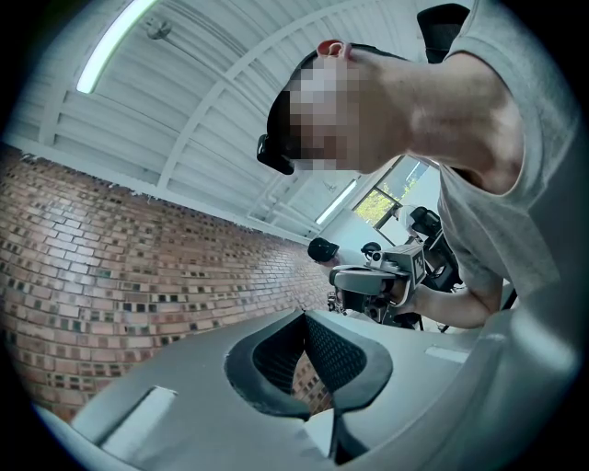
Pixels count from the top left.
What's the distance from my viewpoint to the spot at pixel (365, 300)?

Roughly 22.0 centimetres from the viewpoint.

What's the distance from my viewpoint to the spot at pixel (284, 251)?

Roughly 224.1 centimetres from the viewpoint.

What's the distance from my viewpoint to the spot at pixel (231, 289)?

Roughly 100.1 centimetres from the viewpoint.

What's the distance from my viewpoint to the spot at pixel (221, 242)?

Roughly 134.1 centimetres from the viewpoint.

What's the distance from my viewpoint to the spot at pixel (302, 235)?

Roughly 333.6 centimetres from the viewpoint.

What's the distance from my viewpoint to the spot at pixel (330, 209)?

Roughly 333.9 centimetres from the viewpoint.

